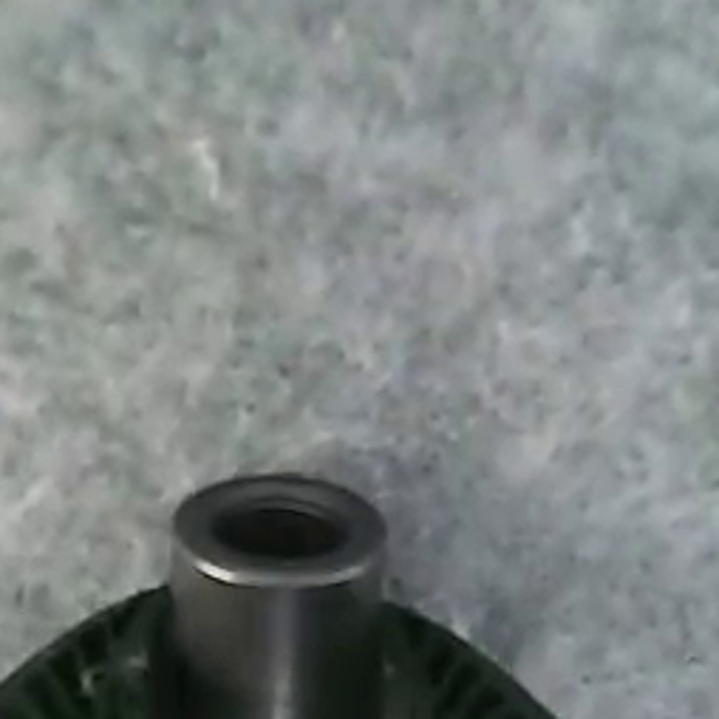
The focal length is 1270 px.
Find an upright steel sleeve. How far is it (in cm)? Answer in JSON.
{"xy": [273, 717], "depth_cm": 10.9}
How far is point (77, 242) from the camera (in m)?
0.114
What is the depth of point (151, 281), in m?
0.116
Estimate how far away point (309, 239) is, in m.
0.114
